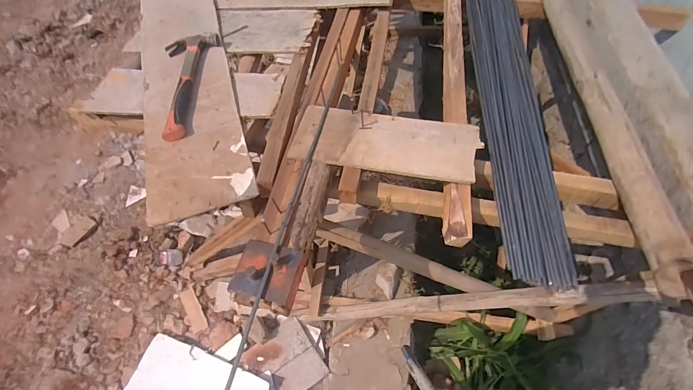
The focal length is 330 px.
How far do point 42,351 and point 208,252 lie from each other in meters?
0.84

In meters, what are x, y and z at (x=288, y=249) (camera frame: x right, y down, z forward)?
(-0.096, 0.091, 0.552)

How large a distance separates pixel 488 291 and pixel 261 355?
932mm

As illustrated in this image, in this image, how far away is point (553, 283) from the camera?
0.56 metres

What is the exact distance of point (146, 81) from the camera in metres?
0.82

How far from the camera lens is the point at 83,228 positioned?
179.6 cm

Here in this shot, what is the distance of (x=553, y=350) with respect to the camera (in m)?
1.42

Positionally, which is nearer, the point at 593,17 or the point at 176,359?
the point at 593,17

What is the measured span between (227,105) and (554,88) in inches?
70.56

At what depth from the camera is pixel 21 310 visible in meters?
1.55

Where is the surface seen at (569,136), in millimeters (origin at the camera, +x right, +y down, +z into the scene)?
(1103, -291, 1613)

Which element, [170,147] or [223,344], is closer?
[170,147]

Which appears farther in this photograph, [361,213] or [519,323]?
[361,213]

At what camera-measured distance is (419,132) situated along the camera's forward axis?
2.230 feet

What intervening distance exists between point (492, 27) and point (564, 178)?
536 mm

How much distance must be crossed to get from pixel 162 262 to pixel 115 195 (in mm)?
641

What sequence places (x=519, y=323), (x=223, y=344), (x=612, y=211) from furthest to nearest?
(x=223, y=344) > (x=519, y=323) > (x=612, y=211)

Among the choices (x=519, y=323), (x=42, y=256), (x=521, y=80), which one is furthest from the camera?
(x=42, y=256)

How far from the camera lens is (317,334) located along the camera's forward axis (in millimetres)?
1426

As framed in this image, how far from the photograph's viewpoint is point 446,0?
102.4cm

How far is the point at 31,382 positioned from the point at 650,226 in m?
2.15

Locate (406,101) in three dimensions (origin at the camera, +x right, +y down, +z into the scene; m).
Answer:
(0.401, -0.626, 2.186)

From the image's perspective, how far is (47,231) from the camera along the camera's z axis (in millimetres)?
1799
